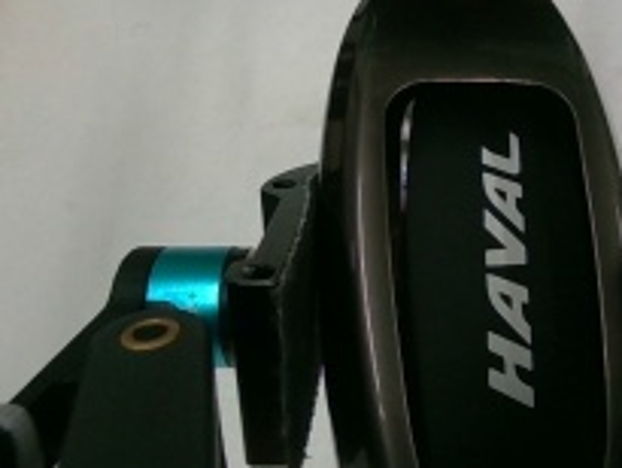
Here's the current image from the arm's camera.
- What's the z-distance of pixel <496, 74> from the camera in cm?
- 8 centimeters
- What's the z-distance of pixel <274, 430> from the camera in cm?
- 8 centimeters
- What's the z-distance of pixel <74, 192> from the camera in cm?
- 24 centimeters
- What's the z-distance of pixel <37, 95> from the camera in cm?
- 25 centimeters
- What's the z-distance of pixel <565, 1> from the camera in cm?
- 26 centimeters
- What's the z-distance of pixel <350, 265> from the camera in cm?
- 8 centimeters
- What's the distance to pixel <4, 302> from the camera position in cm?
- 23 centimeters
